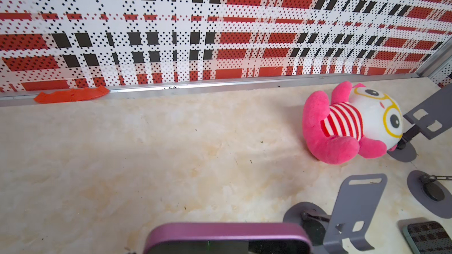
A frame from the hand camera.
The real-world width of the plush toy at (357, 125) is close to 6.5 in.
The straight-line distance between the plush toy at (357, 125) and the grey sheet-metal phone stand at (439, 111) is 6.6 in.
